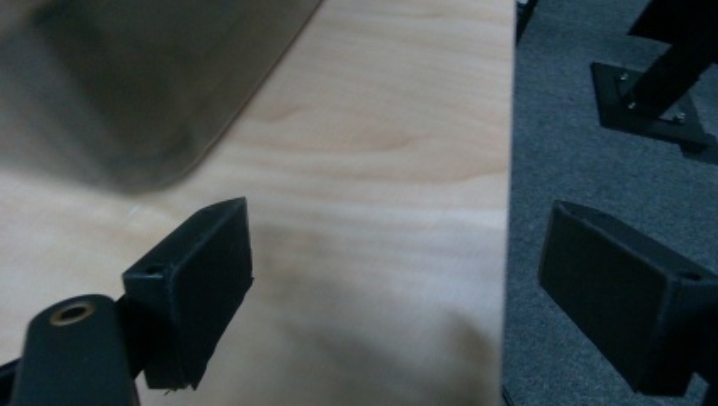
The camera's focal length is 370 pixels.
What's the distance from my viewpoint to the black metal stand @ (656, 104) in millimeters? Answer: 1110
